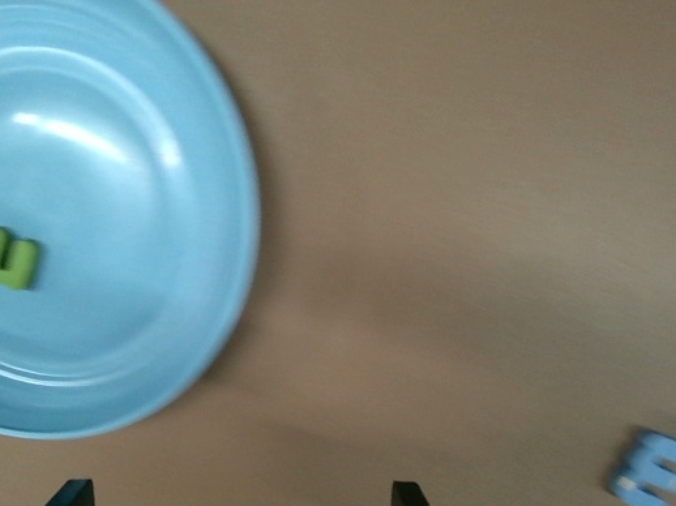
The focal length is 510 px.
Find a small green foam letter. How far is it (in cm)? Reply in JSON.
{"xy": [7, 257], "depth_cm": 23.0}
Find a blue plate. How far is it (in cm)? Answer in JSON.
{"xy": [75, 124], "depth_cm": 21.6}
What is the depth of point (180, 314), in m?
0.227
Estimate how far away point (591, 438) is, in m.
0.237
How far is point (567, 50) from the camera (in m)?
0.200
